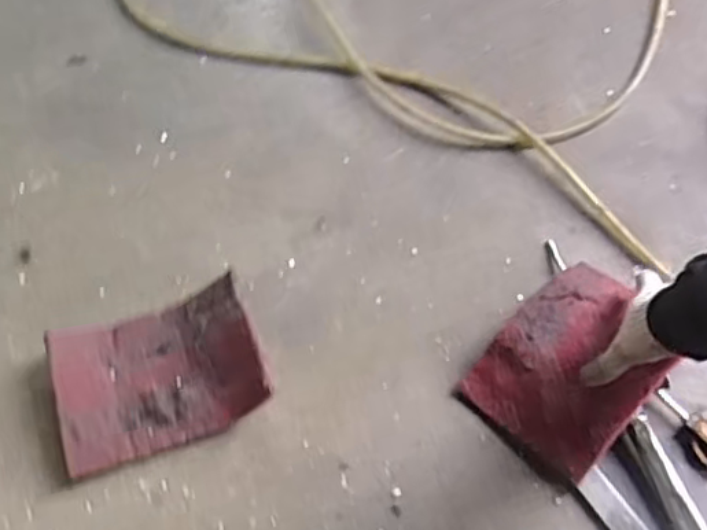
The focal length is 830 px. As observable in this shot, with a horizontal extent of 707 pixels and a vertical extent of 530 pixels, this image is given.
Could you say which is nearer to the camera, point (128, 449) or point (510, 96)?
point (128, 449)

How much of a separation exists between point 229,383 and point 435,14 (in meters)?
0.590

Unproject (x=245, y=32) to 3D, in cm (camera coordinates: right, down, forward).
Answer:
(-14.1, -30.3, 107.5)

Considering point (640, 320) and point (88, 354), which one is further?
point (88, 354)

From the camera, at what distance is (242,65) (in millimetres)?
1048

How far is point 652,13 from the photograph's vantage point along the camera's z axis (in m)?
1.096

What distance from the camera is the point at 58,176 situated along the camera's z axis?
0.962 metres

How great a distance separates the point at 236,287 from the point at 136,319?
0.107 metres

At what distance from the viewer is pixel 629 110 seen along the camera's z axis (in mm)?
1007

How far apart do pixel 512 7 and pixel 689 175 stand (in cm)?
33.3

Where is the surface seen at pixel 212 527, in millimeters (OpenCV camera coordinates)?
(-129, 239, 752)

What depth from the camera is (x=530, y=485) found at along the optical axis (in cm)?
77.2

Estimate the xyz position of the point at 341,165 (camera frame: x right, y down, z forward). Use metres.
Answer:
(-0.014, -0.116, 0.963)

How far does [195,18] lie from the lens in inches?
42.94

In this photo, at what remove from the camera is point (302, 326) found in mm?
881

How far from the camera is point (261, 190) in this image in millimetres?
953

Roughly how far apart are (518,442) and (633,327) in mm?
166

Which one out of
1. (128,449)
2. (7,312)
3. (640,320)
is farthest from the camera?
(7,312)

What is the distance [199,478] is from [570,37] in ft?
2.361

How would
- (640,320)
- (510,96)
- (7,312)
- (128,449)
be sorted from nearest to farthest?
(640,320) → (128,449) → (7,312) → (510,96)

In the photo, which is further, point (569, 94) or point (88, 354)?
point (569, 94)

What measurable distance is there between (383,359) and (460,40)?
46.8cm

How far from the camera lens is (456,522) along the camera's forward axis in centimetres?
76.0
